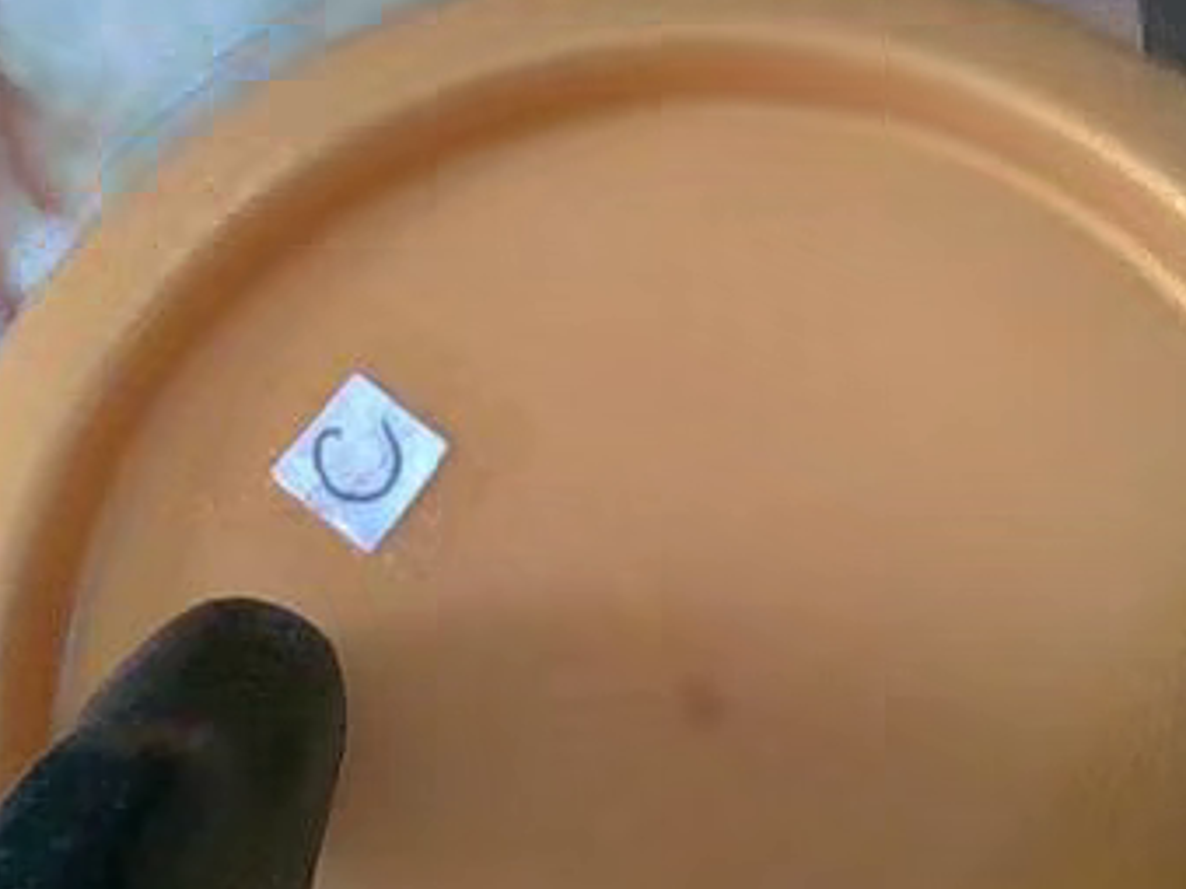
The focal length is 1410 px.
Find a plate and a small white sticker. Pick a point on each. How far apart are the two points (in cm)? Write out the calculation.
Plate: pixel (732, 327), depth ≈ 11.4 cm
Small white sticker: pixel (355, 463), depth ≈ 11.2 cm
Offset in the image plane ≈ 3.2 cm
Depth offset = 11.4 - 11.2 = 0.2 cm
Straight-line distance = √(offset in the image plane² + depth offset²) = √(3.2² + 0.2²) = 3.2 cm
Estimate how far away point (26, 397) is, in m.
0.109
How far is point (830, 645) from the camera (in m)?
0.108
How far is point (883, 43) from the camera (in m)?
0.114
